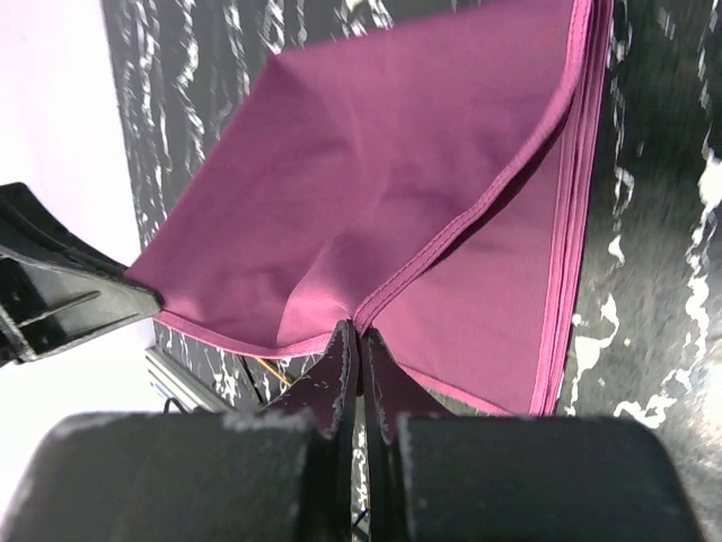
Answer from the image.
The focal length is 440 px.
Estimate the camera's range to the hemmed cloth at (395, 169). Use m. 0.299 meters from the camera.
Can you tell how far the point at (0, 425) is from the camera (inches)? The point at (0, 425) sits about 27.5 inches away.
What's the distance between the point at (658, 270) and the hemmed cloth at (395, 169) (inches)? roughly 6.5 inches
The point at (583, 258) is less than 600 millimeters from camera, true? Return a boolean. true
